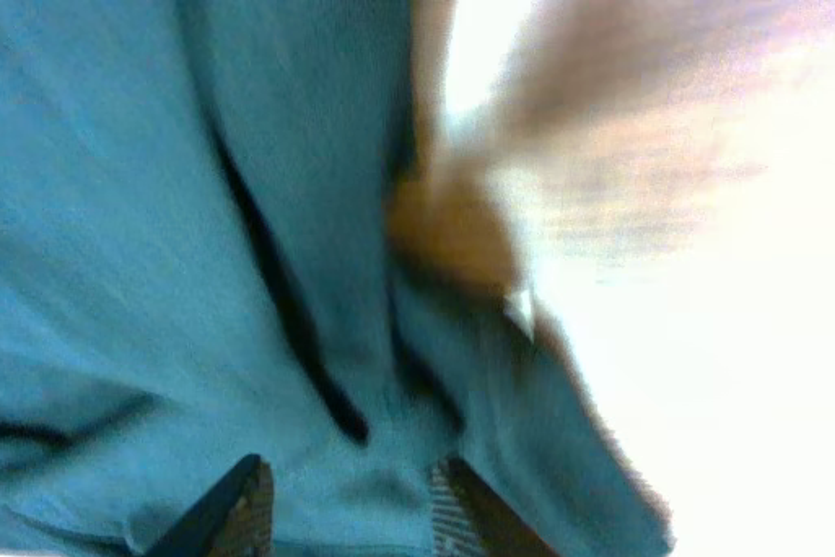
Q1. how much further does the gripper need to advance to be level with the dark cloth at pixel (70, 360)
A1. 8 cm

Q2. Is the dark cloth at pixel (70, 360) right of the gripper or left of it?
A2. Left

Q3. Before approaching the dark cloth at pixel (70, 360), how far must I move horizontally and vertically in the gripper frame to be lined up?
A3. Left by 10 cm / down by 3 cm

